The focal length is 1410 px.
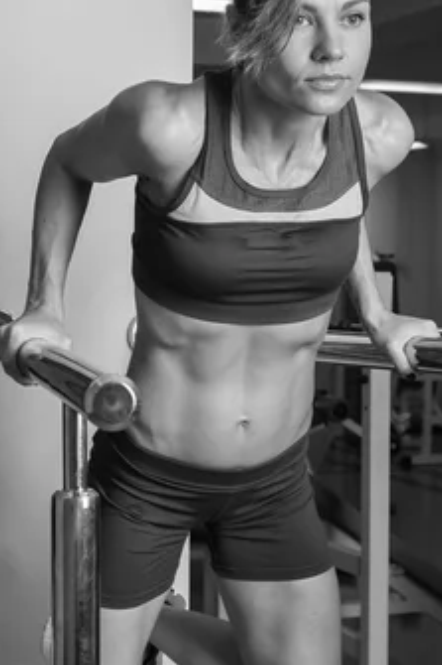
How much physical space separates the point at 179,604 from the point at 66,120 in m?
0.80

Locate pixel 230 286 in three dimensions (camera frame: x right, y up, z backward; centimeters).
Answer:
(1, 5, -170)

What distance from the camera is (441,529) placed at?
778 centimetres

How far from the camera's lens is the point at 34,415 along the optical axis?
7.58 feet

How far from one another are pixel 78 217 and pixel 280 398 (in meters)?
0.35

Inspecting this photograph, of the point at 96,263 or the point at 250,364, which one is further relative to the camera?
the point at 96,263

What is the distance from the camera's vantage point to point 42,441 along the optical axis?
2.32m

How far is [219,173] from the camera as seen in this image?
168cm

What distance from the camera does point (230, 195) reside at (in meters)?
1.68

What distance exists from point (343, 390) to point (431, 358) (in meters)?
9.14

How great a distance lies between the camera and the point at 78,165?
179 centimetres

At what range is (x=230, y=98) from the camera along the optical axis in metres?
1.71

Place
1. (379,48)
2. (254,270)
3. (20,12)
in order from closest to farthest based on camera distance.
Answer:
(254,270)
(20,12)
(379,48)

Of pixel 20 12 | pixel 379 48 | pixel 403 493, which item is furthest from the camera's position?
pixel 379 48

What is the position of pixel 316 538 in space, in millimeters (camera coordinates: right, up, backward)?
(131, -283, -1917)

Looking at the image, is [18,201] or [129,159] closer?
[129,159]

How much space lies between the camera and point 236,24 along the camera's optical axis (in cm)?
165

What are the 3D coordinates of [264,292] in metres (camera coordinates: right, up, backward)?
(0.05, 0.05, -1.71)

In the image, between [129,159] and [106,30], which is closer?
[129,159]

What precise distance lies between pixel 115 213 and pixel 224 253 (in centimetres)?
70

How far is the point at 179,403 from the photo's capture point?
177 cm

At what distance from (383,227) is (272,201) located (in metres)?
12.7

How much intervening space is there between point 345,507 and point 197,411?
3.71 metres
